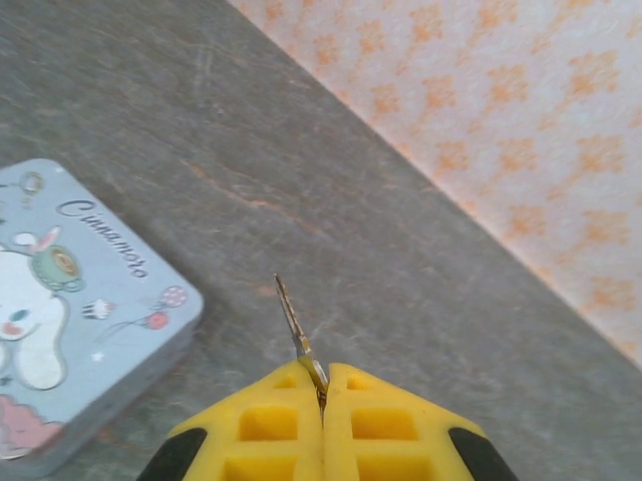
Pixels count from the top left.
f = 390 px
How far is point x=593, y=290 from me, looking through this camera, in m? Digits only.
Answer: 0.536
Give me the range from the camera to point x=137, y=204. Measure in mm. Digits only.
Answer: 385
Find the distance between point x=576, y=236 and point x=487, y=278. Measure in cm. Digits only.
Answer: 14.1
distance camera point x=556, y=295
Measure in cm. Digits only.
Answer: 53.8
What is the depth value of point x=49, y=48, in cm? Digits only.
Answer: 47.9
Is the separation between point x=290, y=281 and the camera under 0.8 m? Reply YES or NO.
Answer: YES
